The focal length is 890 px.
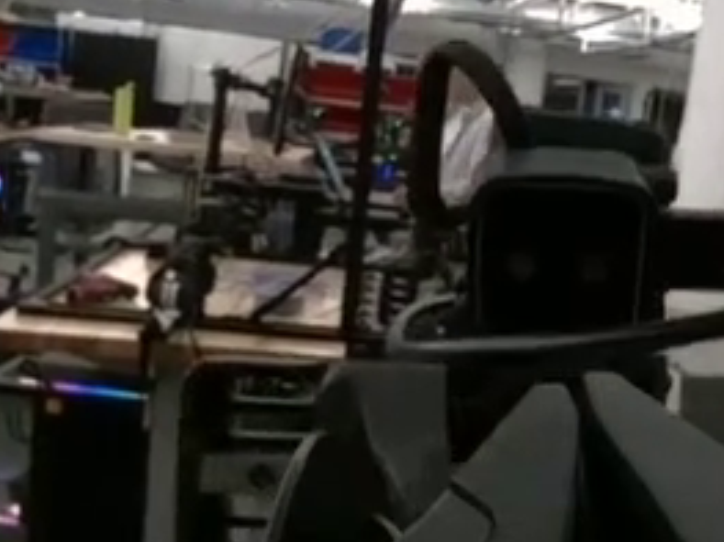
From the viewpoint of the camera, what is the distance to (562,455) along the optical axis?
7.9cm

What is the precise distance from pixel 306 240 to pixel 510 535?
10.753 ft

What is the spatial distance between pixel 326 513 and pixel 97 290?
2220mm

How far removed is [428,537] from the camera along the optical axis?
66mm

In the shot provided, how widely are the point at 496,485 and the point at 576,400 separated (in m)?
0.024

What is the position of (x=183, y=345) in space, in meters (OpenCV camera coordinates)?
(-0.387, 0.165, 2.063)

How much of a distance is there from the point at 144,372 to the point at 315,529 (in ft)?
6.943

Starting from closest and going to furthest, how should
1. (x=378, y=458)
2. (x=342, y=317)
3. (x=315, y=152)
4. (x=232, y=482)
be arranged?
(x=378, y=458) < (x=232, y=482) < (x=342, y=317) < (x=315, y=152)

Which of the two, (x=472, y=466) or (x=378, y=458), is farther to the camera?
(x=378, y=458)

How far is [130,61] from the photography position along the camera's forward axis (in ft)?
18.213

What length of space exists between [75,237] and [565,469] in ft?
14.097

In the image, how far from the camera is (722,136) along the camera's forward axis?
4.817m

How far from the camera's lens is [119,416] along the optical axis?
2322 mm

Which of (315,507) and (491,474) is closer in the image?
(491,474)

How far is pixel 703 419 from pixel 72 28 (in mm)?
5791

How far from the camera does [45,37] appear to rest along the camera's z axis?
5580 millimetres

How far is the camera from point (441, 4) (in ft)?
18.480

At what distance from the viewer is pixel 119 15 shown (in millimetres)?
5621

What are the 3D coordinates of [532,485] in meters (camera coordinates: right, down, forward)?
(0.014, 0.018, 0.073)

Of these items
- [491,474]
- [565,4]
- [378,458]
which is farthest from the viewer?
[565,4]

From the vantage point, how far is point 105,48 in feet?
18.193

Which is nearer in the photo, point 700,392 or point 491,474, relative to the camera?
point 491,474

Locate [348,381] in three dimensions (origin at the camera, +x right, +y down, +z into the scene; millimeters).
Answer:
(-2, 25, 205)
